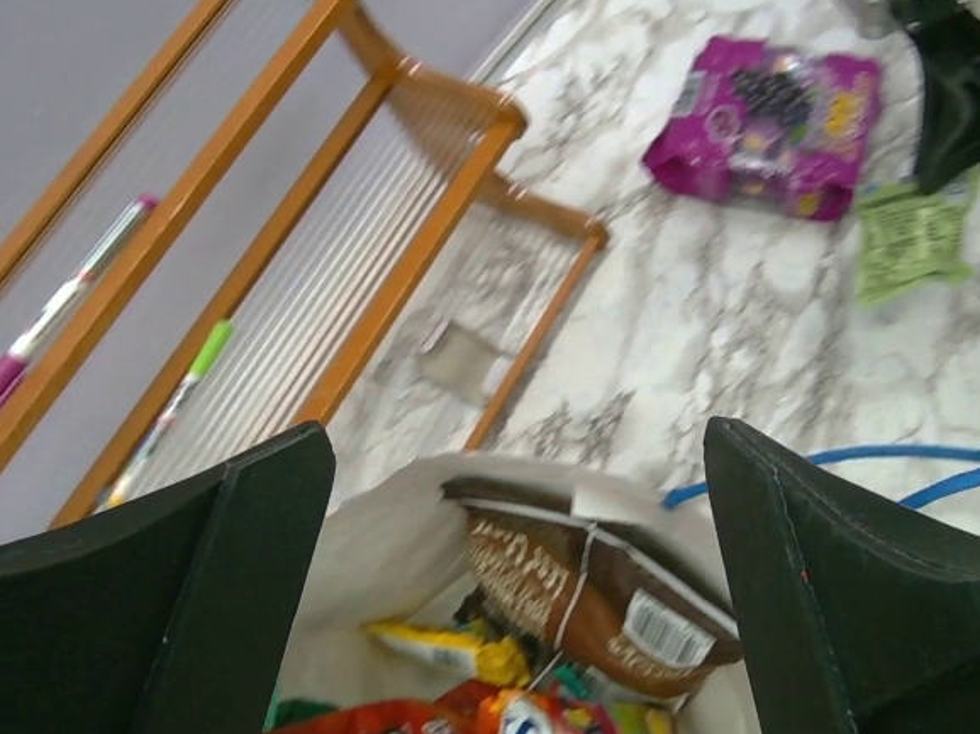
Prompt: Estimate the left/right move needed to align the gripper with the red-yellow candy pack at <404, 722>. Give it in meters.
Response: left by 0.077 meters

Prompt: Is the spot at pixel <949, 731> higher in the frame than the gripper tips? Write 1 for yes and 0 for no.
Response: 0

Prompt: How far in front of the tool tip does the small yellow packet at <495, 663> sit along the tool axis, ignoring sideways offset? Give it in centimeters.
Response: 4.0 centimeters

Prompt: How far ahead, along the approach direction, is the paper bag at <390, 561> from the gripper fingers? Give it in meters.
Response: 0.067 meters

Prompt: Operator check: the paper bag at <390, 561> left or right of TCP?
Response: left

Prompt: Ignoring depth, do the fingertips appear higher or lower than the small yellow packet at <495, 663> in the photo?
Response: higher

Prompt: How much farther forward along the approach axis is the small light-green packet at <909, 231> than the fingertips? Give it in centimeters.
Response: 24.5 centimeters

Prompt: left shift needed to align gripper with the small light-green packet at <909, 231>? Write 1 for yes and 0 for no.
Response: 0

